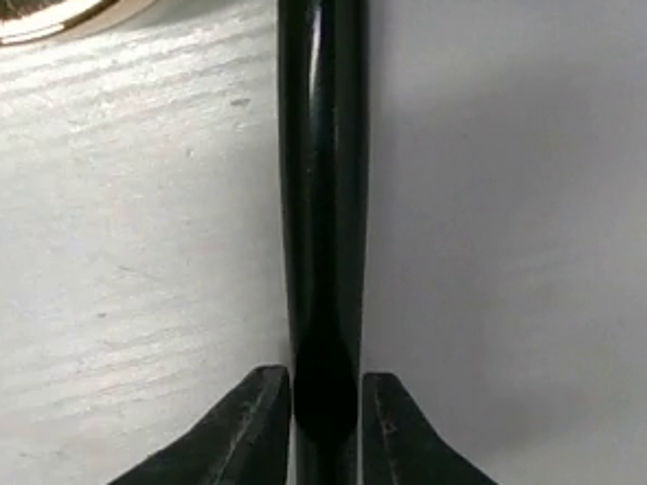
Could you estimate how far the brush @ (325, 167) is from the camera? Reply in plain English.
The brush @ (325, 167) sits about 13.5cm away.
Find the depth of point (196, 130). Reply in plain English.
It's roughly 14.3cm from the lens.
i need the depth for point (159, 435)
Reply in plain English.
I'd estimate 15.9cm.
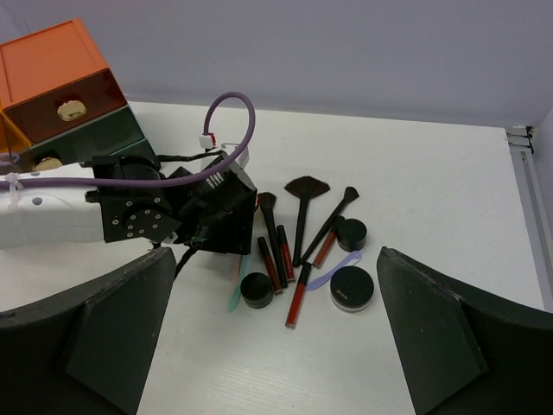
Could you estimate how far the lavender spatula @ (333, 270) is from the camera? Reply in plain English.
The lavender spatula @ (333, 270) sits about 52.6cm away.
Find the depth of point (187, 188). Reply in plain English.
It's roughly 35.3cm from the lens.
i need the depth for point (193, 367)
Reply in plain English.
I'd estimate 46.5cm.
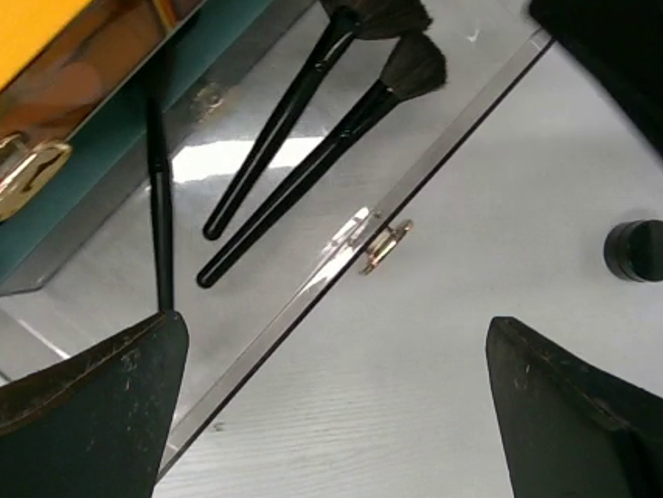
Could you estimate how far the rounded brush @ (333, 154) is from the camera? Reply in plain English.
The rounded brush @ (333, 154) sits about 34.4cm away.
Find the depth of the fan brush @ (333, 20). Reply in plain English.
It's roughly 34.0cm from the lens.
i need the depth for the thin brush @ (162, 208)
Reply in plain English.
I'd estimate 39.6cm.
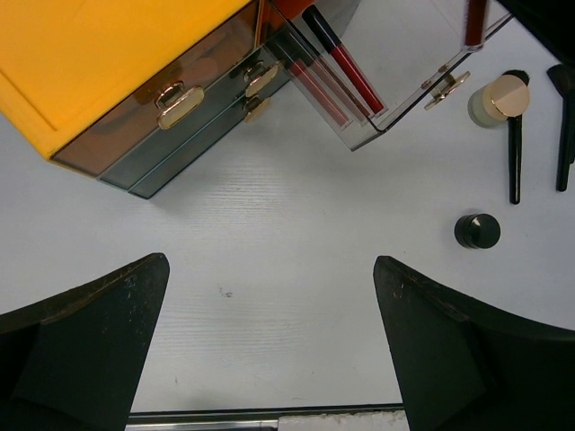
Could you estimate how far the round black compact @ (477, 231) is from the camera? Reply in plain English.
The round black compact @ (477, 231) sits about 43.9cm away.
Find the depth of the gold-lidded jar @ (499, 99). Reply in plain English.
It's roughly 44.1cm from the lens.
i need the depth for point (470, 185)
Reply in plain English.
I'd estimate 47.7cm.
